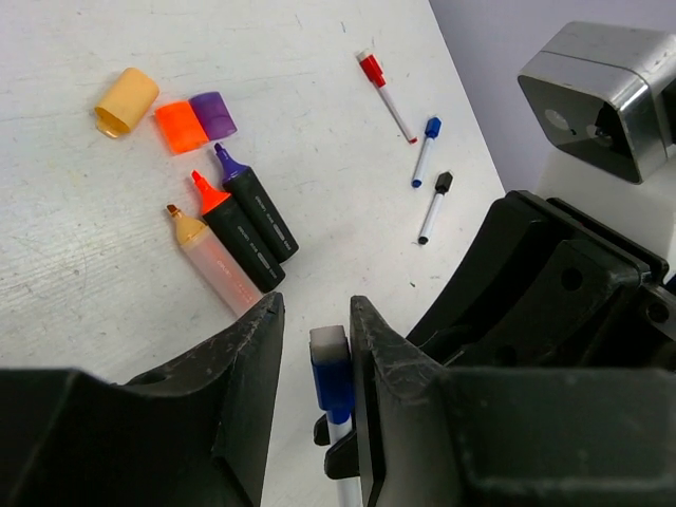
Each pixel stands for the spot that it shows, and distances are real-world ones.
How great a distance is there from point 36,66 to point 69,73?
0.016 meters

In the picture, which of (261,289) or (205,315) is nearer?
(205,315)

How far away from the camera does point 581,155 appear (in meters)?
0.144

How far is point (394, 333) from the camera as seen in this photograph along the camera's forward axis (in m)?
0.105

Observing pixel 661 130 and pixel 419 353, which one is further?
pixel 661 130

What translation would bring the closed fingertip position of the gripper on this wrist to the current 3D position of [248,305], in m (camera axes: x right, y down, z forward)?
(-0.051, 0.017, 0.140)

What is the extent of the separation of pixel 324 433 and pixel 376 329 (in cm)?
8.1

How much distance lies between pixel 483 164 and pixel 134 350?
1.641 ft

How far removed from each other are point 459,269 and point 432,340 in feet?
0.099

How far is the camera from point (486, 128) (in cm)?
62.1

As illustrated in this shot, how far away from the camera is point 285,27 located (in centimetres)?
37.9

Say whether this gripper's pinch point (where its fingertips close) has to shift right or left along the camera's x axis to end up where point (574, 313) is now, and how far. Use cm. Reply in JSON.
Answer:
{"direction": "right", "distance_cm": 7.9}

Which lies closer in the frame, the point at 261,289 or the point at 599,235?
the point at 599,235

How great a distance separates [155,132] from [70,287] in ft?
0.384

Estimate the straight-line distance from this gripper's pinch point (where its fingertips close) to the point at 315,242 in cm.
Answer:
20.8

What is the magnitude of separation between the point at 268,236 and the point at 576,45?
0.752 feet

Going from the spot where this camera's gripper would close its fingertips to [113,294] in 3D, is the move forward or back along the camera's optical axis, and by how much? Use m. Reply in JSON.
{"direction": "forward", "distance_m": 0.098}

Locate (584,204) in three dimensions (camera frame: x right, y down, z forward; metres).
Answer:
(0.092, -0.019, 0.149)

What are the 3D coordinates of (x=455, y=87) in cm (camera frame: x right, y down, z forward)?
(17.2, -23.4, 56.6)

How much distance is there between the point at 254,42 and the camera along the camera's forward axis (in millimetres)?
351

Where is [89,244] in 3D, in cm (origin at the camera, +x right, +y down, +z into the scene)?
(-14.2, -0.8, 24.3)

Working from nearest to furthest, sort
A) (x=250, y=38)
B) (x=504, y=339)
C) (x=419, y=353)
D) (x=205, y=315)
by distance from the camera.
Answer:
(x=419, y=353) < (x=504, y=339) < (x=205, y=315) < (x=250, y=38)

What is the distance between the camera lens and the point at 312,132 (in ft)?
1.235

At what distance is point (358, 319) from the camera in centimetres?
11.6

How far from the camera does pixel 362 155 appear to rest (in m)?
0.416

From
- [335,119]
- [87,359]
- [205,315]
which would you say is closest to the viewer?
[87,359]

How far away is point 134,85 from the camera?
0.852 feet
